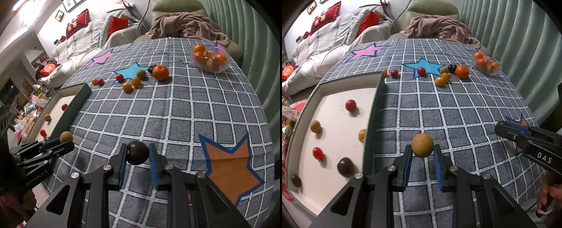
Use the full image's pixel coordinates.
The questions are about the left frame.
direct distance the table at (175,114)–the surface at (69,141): 0.183 m
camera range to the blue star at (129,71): 0.303 m
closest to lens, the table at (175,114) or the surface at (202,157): The surface at (202,157)
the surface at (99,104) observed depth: 0.247 m
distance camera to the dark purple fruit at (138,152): 0.108 m
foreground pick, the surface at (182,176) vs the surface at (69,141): The surface at (182,176)
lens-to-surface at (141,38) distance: 0.746 m
